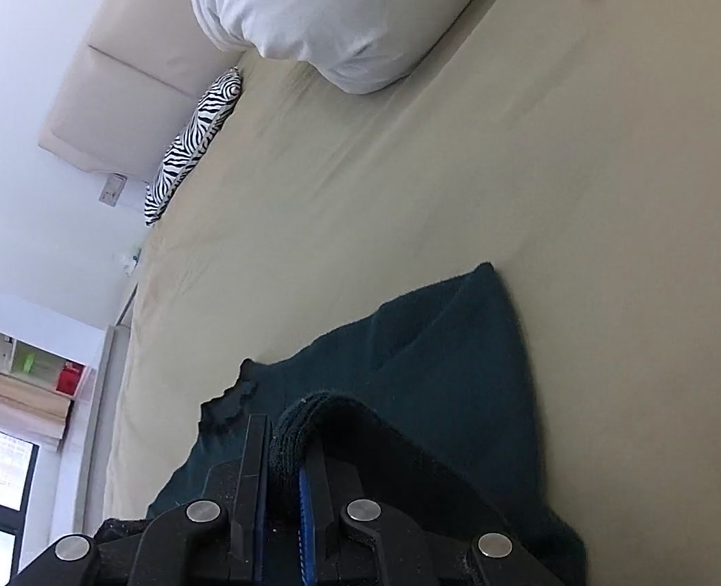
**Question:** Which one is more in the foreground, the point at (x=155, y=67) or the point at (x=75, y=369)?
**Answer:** The point at (x=155, y=67).

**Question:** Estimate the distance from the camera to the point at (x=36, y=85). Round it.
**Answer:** Approx. 54in.

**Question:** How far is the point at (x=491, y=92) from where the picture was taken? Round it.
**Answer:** Approx. 13in.

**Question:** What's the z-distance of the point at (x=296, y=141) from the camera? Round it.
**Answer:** Approx. 25in.

